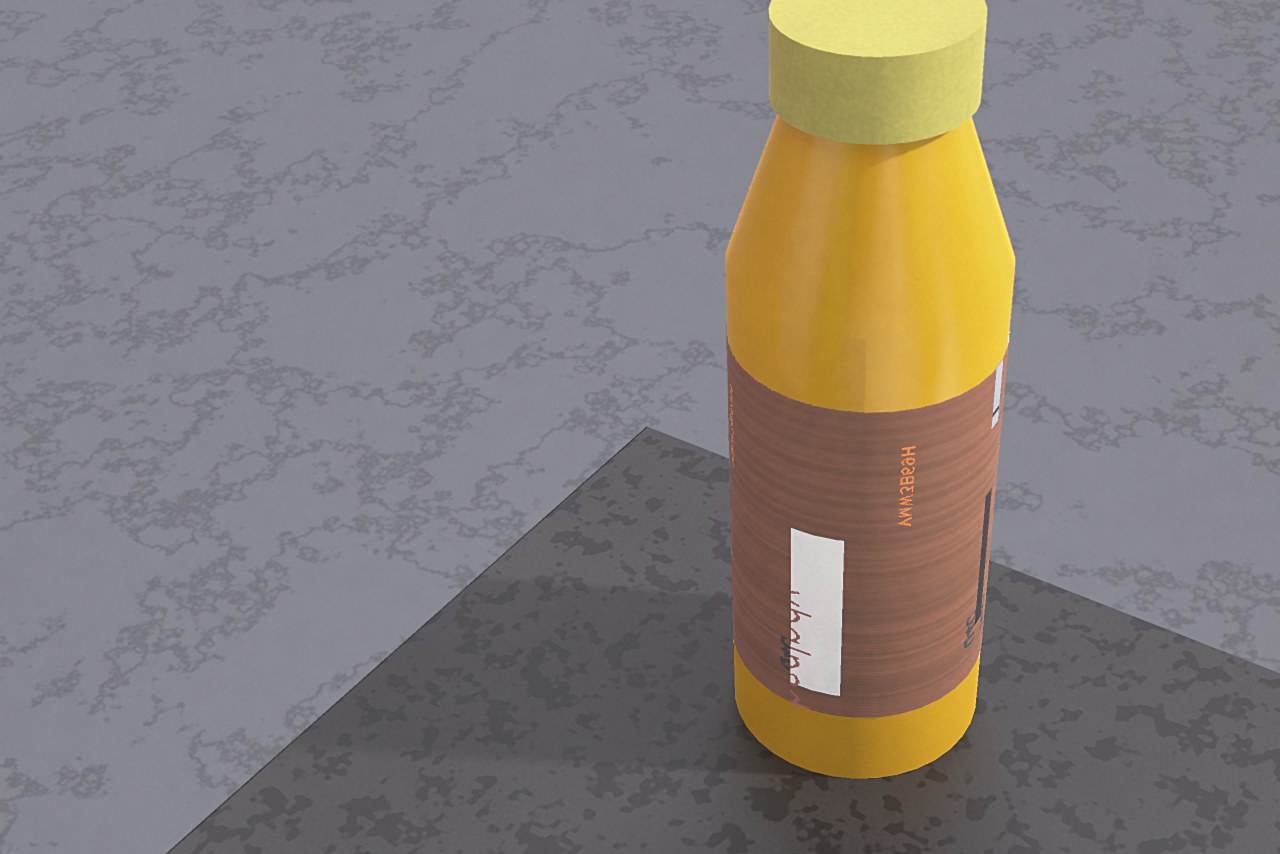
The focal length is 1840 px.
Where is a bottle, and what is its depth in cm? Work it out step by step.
Position in the image: (866, 387)
Edges: (728, 389), (1004, 389)
Span in pixels = 1004 - 728 = 276 px
Real span: about 4.2 cm
Depth = focal length * real span / span in pixels = 1840 * 4.2 / 276 = 28.0 cm
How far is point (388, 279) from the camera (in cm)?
209.1
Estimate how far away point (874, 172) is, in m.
0.25
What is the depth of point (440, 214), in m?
2.20
